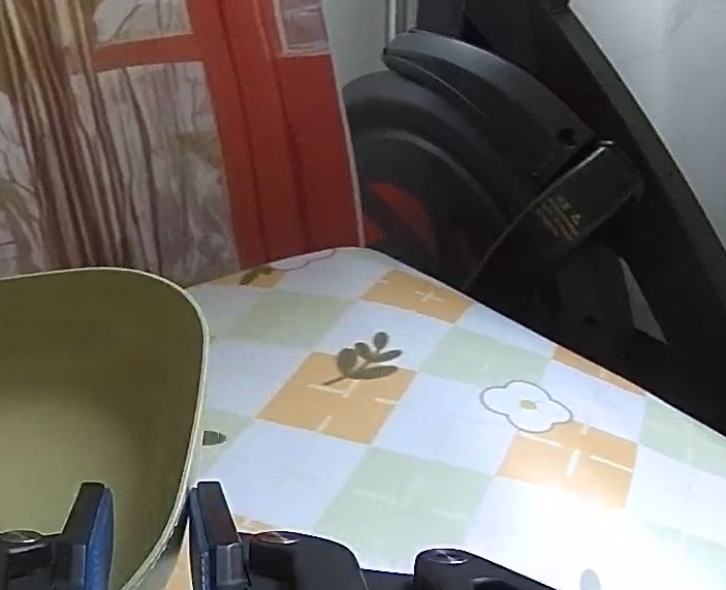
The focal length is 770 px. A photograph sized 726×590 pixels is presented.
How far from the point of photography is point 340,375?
0.376 meters

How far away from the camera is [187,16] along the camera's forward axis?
534 mm

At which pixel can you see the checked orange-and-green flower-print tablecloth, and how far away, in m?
[495, 427], 0.337 m

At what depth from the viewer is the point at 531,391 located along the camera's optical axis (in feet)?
1.200

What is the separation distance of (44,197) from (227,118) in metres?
0.152

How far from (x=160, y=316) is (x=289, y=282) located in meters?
0.263

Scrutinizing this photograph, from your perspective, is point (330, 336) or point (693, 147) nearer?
point (330, 336)

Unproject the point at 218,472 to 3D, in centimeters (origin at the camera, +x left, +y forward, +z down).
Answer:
(6.0, 31.9, 7.6)

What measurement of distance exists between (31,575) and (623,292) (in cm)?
57.3

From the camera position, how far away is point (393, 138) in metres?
0.729

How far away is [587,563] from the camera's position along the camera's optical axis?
0.879 feet

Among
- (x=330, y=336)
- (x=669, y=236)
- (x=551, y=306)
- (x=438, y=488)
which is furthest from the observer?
(x=551, y=306)

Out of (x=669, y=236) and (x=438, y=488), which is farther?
(x=669, y=236)

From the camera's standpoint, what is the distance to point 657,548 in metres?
0.273

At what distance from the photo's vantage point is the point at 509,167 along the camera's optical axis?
62.2cm

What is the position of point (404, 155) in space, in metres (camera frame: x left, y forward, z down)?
(-0.042, 0.727, -0.131)

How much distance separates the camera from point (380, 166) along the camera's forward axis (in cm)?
76.1

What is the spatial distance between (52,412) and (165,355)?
0.116 ft
